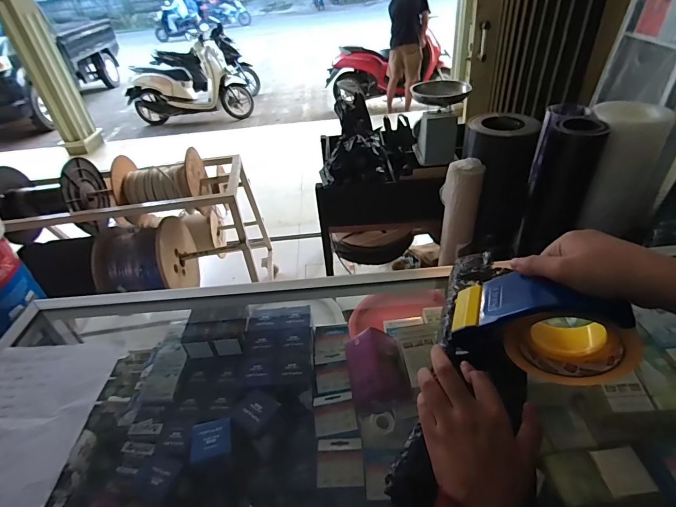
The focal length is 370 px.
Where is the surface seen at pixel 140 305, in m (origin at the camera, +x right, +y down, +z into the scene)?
(-0.330, 0.087, 0.621)

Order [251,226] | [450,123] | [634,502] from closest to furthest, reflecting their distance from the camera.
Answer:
[634,502] → [450,123] → [251,226]

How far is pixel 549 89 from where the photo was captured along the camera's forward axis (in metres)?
2.279

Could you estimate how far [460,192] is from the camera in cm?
127.9

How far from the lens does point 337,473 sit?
1.634 ft

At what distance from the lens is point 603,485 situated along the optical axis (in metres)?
0.472

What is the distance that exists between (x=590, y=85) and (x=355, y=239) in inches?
67.87

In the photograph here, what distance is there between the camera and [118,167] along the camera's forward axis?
143.0 centimetres

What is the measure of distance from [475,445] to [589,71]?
2663 mm

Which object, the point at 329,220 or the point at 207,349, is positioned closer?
the point at 207,349

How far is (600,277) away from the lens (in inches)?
11.01

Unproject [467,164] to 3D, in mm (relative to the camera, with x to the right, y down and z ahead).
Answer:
(437, -299, 1254)

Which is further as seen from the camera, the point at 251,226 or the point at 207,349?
the point at 251,226

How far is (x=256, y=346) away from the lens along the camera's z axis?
595mm

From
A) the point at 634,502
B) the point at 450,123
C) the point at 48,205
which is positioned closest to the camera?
the point at 634,502

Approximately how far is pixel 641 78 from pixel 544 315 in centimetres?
195.8

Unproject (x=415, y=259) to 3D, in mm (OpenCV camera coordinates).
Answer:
(477, 36, 2289)

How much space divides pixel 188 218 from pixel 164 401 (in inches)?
60.44

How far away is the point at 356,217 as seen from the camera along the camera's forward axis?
5.615ft

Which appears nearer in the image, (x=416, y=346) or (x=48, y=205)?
(x=416, y=346)

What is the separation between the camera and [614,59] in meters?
1.828

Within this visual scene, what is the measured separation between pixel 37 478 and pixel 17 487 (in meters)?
0.021

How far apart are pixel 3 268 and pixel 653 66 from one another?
7.987ft
